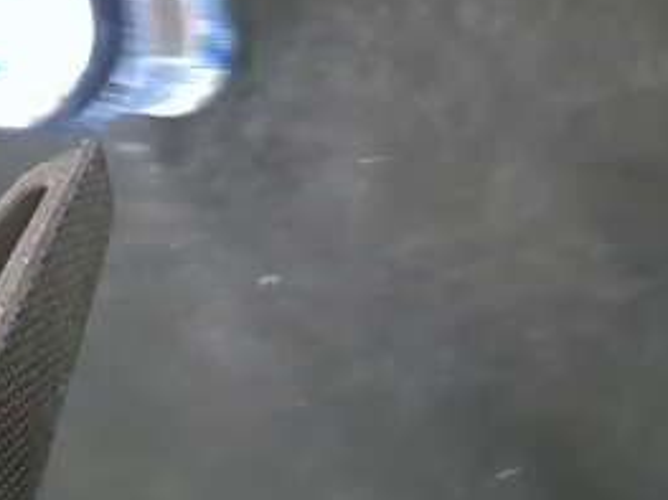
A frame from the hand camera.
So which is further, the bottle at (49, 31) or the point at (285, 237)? The point at (285, 237)
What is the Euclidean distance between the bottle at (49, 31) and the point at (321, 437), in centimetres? 15.6 centimetres
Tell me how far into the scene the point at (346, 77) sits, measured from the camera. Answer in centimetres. 24.9 centimetres
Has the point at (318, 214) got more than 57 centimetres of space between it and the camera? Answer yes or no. No
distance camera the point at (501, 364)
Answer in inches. 10.0 inches
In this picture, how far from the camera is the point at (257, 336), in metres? 0.276 metres
